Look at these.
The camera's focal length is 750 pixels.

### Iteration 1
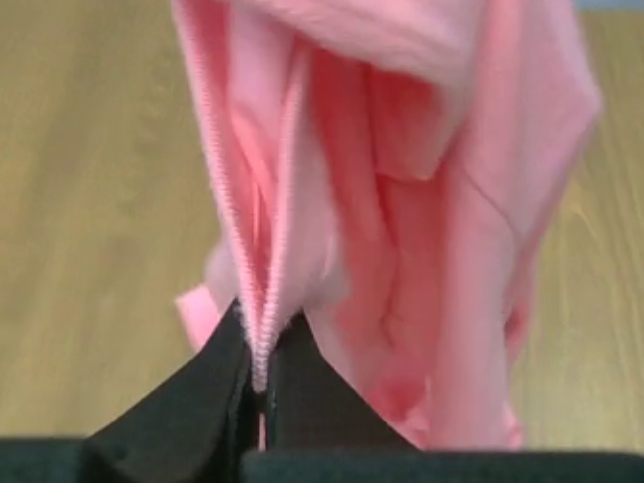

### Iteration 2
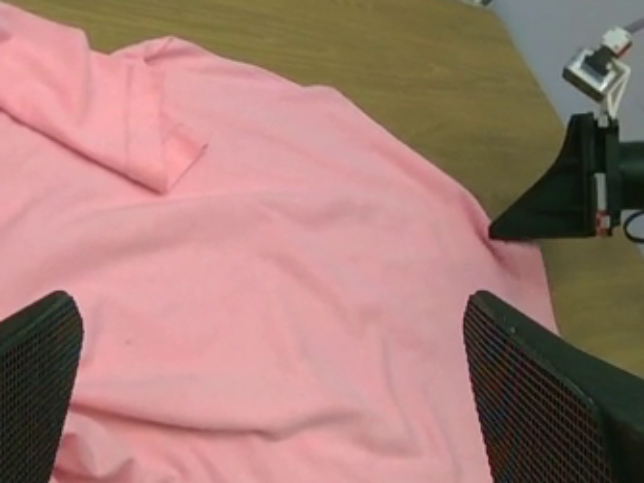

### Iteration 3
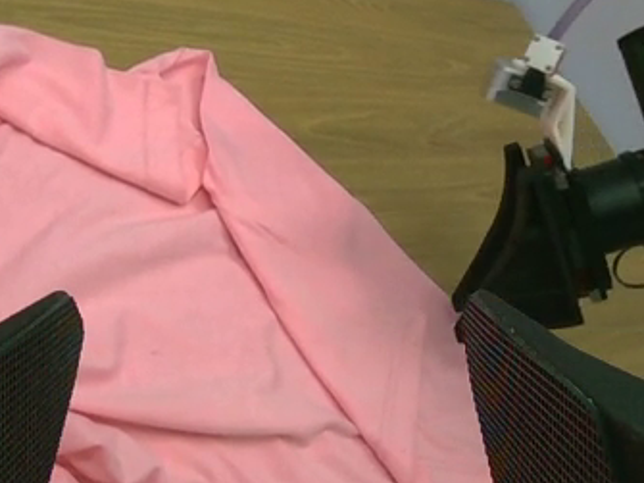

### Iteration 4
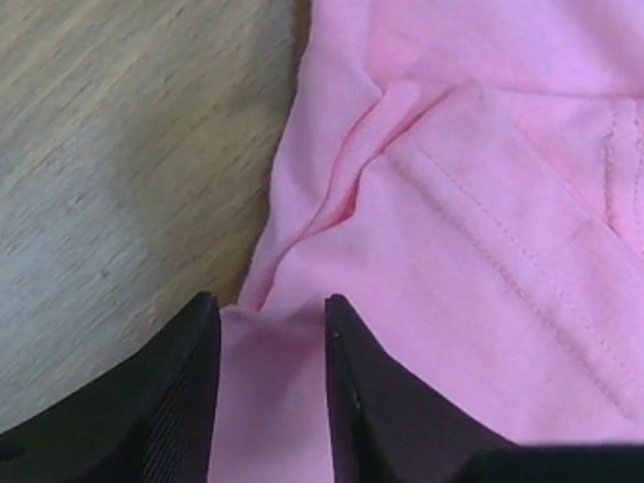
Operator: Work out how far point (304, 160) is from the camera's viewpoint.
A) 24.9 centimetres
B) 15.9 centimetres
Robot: B
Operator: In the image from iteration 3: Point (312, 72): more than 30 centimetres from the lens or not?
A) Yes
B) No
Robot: A
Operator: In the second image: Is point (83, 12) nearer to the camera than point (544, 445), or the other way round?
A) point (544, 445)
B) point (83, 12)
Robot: A
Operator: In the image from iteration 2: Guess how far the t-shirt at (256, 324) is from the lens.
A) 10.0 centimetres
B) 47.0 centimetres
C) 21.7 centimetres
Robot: B
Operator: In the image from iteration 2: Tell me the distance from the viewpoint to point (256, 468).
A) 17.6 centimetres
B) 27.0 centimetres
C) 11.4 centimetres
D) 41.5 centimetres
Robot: D
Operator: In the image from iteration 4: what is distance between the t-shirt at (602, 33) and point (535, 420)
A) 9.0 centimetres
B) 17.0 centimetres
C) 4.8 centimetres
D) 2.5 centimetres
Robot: A
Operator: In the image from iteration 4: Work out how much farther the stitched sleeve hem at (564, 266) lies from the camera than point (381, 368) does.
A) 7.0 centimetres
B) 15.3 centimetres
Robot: A
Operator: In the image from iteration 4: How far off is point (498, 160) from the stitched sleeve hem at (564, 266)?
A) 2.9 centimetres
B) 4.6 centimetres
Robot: A
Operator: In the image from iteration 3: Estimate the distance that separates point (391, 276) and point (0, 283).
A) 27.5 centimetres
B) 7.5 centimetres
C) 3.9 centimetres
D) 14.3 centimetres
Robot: A
